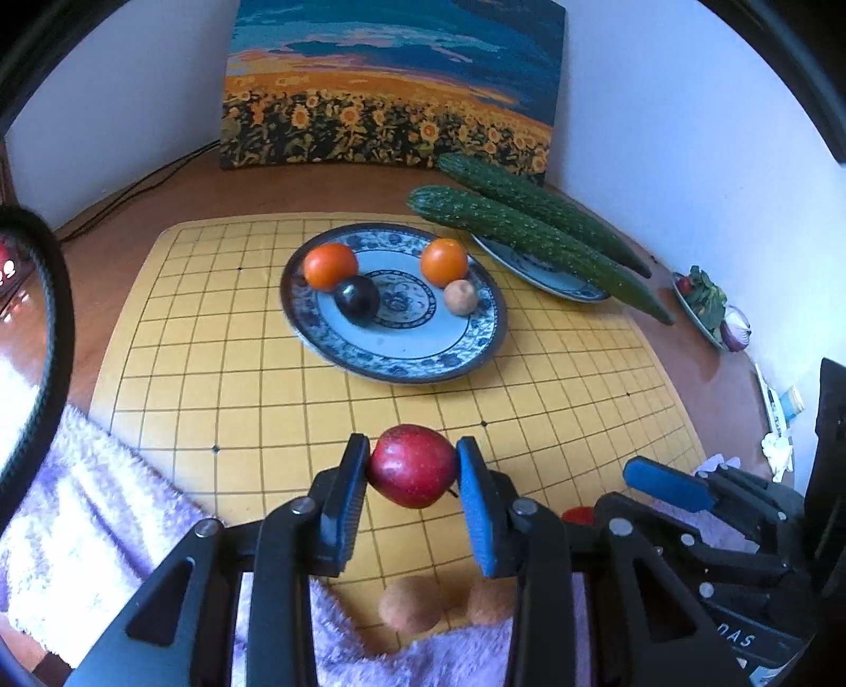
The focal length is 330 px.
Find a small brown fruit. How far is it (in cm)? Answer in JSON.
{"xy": [461, 297], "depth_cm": 20.0}
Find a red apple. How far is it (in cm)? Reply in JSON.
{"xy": [413, 472], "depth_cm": 10.1}
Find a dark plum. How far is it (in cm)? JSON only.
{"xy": [357, 299], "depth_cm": 17.4}
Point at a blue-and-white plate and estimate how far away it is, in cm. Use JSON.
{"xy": [402, 360], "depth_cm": 18.3}
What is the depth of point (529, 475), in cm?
16.2
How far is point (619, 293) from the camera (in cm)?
24.4
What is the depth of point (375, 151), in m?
0.36
